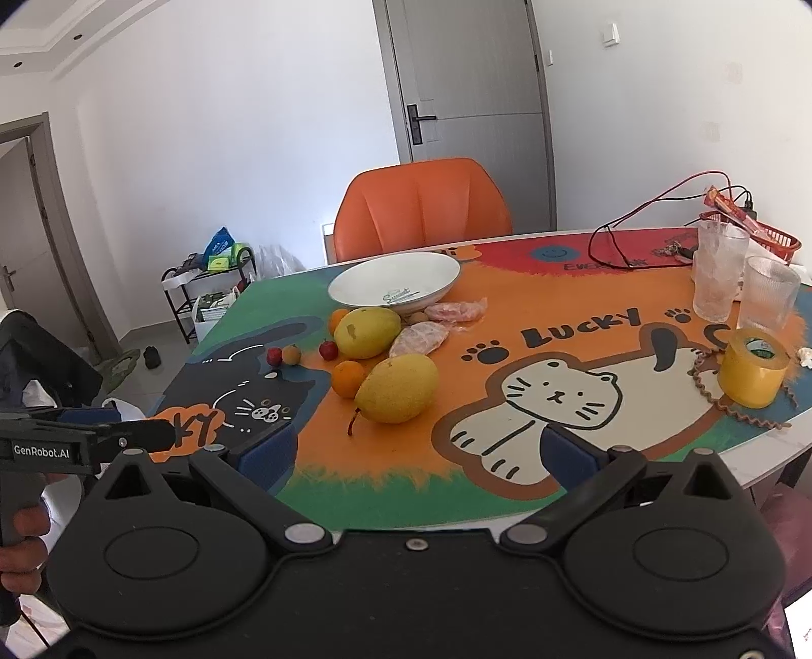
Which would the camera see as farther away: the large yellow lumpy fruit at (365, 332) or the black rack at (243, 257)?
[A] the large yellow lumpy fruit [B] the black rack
[B]
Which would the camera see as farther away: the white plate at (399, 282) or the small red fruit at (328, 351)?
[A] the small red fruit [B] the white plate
[B]
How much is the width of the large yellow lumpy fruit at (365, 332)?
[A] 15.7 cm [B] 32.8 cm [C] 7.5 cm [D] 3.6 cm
[C]
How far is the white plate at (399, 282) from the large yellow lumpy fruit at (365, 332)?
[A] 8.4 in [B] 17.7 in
[A]
